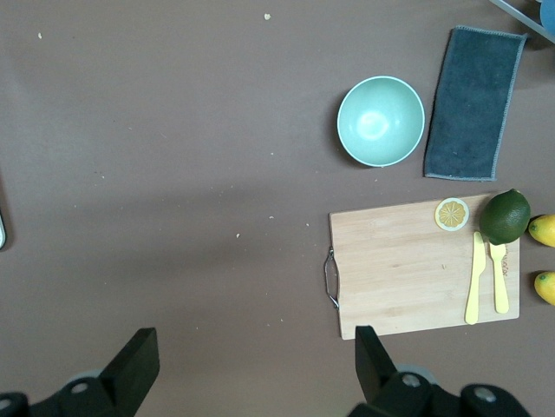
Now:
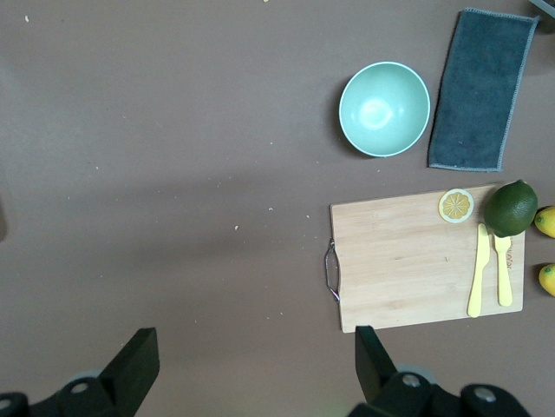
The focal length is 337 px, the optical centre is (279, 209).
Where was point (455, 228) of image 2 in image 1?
[451, 236]
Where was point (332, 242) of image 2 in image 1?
[331, 250]
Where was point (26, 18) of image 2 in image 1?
[39, 35]
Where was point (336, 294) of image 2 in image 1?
[336, 301]
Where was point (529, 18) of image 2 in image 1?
[518, 35]
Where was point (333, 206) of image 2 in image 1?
[332, 214]
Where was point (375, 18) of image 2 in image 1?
[371, 35]
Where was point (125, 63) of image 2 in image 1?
[132, 77]
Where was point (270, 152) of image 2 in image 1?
[271, 162]
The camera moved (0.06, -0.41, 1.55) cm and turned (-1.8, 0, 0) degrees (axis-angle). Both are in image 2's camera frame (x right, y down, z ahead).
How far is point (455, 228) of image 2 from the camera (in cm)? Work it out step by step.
Match in image 1: (451, 236)
Lens distortion: small
Without the rotation = (451, 236) rotated by (1.8, 0, 0) degrees = (451, 225)
Parallax in x = 451 - 455 = -4 px, too small to triangulate
Depth ≈ 56.6 cm
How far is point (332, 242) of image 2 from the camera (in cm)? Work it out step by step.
Match in image 1: (331, 250)
Lens distortion: small
Without the rotation = (331, 250) rotated by (1.8, 0, 0) degrees = (331, 239)
Parallax in y = 239 - 242 = -3 px, too small to triangulate
Depth ≈ 57.1 cm
